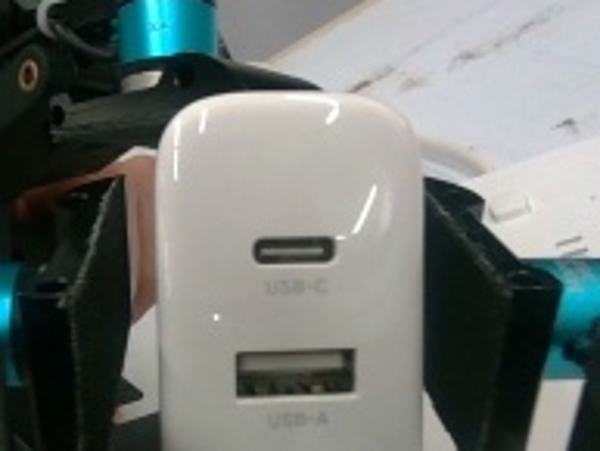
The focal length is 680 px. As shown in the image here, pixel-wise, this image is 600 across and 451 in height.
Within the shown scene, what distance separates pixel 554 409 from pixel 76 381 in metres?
0.137

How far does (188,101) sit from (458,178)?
9.95 inches

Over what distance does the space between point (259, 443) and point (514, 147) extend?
0.280 m

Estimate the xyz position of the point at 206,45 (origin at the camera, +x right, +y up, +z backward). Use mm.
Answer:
(-14, 27, -102)

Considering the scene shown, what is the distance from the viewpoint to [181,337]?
8.3 centimetres

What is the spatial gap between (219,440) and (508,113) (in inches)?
12.33

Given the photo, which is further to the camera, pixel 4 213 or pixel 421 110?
pixel 421 110

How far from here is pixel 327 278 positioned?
8.6 centimetres

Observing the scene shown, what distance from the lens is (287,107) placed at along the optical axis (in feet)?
0.280

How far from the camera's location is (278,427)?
8.4cm

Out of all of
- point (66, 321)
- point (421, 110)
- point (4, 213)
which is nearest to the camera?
point (66, 321)

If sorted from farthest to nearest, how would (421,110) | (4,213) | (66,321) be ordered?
(421,110)
(4,213)
(66,321)

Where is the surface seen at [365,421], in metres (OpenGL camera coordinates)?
(0.008, -0.025, -0.087)

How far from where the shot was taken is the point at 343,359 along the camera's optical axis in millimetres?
87

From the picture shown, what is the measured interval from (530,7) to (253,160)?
0.422m

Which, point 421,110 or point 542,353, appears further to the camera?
point 421,110

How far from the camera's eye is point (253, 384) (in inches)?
3.33

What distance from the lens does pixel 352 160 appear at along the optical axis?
3.45 inches

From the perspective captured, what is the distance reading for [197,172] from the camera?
82mm

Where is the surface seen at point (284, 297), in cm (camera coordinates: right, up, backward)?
(-0.2, -0.9, -8.5)

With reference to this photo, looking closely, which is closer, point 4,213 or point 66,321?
point 66,321

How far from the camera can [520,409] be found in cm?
8.5
